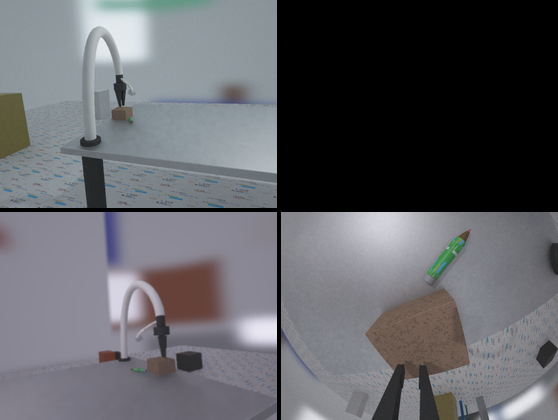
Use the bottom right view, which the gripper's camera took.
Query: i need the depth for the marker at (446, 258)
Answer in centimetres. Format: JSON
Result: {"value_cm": 12.6}
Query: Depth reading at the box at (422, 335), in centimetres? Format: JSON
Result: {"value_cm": 12.1}
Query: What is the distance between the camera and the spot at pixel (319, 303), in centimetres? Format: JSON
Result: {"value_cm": 18.3}
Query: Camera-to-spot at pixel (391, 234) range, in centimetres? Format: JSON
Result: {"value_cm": 12.8}
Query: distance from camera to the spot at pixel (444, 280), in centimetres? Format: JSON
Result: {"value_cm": 15.5}
